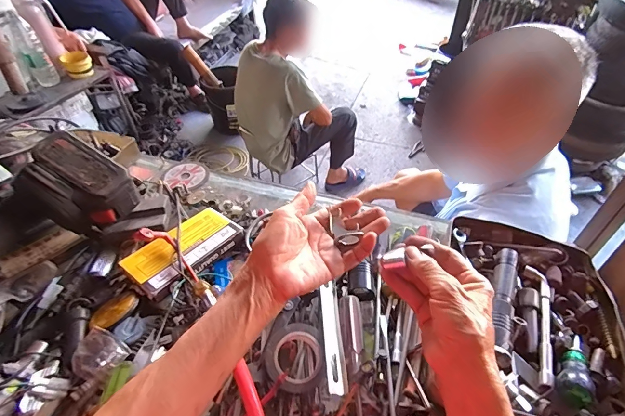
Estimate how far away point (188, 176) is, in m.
0.619
